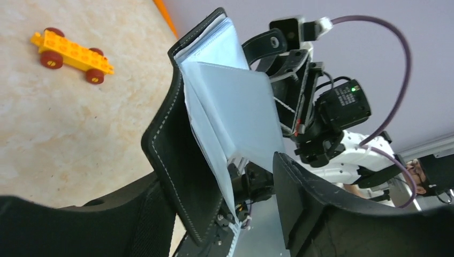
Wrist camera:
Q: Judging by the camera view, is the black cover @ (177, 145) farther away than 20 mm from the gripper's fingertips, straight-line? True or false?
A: True
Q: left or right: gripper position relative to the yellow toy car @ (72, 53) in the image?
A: right
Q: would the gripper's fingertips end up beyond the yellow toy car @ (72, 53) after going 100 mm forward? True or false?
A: False
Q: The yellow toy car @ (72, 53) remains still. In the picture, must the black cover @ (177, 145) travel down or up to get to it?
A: up
